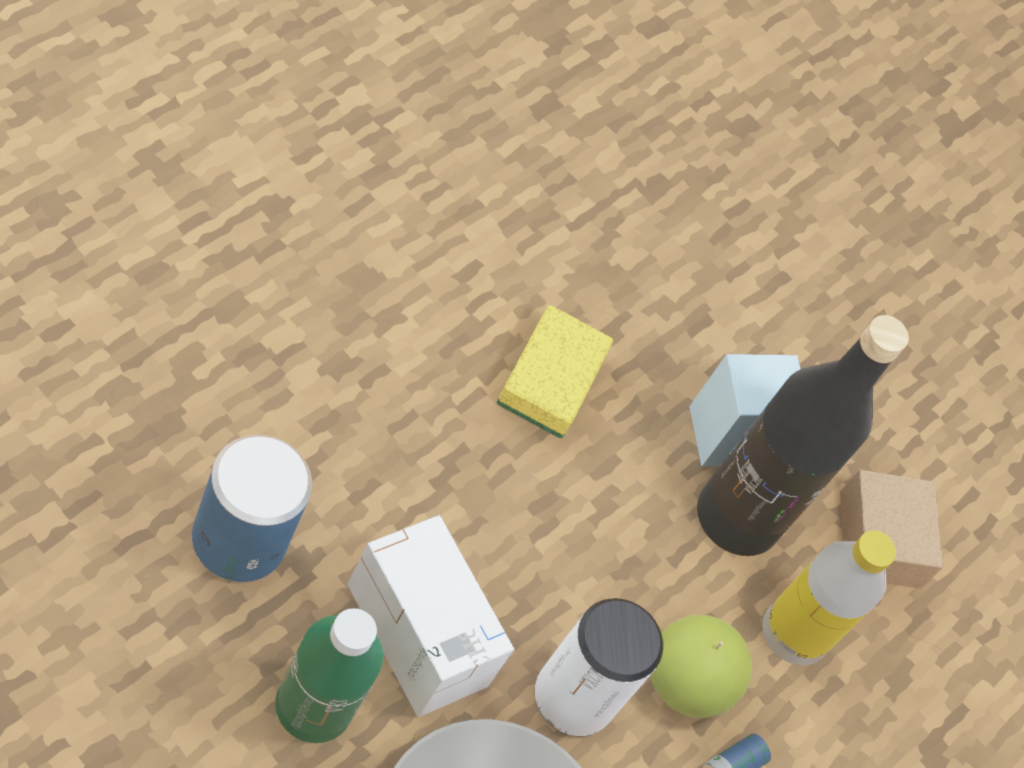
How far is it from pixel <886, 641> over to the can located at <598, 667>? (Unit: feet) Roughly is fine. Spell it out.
One foot
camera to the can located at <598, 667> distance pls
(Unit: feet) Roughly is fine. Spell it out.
Five feet
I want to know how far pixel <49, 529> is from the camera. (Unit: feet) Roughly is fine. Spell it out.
Five feet
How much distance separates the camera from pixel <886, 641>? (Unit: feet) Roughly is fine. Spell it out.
Six feet
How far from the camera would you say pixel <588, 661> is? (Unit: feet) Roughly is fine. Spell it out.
Five feet
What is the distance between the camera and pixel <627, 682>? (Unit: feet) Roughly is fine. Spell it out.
Five feet
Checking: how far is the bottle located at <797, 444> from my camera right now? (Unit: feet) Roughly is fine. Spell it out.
Five feet
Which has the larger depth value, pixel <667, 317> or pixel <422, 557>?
Pixel <667, 317>
